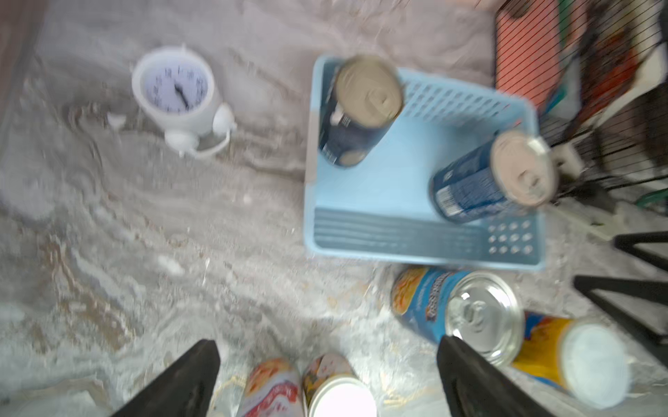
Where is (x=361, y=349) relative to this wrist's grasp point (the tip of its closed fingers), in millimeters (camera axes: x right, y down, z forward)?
(42, 113, 204)

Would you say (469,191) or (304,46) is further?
(304,46)

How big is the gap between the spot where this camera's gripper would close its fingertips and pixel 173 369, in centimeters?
5.3

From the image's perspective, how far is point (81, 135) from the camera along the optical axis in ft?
0.91

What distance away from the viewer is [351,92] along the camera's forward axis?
232 mm

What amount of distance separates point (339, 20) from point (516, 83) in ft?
0.94

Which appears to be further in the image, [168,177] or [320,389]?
[168,177]

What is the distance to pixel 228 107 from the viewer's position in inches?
11.86

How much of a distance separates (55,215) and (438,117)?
1.618ft

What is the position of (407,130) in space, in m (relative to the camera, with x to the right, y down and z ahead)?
(0.123, -0.120, 0.362)

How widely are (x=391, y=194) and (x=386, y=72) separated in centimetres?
15.0

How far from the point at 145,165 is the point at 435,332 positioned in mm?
370

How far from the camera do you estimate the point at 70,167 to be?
270mm

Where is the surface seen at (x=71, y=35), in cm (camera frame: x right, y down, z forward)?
(-32.2, -21.0, 29.4)

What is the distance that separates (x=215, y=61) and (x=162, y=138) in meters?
0.12

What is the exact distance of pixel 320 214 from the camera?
31.3 cm

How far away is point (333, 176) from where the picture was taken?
326mm

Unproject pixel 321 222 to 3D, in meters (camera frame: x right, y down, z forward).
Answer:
(-0.008, 0.012, 0.312)

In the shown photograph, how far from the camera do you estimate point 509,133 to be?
0.26 metres

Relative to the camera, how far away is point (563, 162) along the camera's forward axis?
36.3 cm

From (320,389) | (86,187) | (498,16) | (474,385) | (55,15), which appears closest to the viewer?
(474,385)

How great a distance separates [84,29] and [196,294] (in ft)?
1.14

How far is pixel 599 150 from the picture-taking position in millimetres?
415

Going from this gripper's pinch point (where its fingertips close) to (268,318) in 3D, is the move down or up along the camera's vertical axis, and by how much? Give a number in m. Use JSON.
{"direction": "down", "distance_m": 0.070}

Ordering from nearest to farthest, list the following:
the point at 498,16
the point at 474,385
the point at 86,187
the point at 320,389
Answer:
the point at 474,385, the point at 320,389, the point at 86,187, the point at 498,16

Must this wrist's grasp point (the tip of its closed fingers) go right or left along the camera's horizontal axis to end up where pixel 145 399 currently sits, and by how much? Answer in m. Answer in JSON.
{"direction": "left", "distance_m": 0.047}

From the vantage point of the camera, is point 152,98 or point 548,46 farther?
point 548,46
